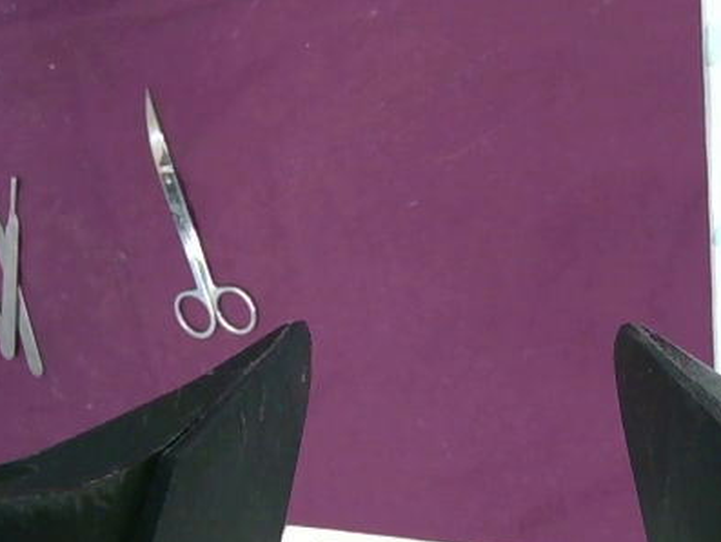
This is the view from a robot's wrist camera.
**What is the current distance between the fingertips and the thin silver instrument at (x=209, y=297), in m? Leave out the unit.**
0.275

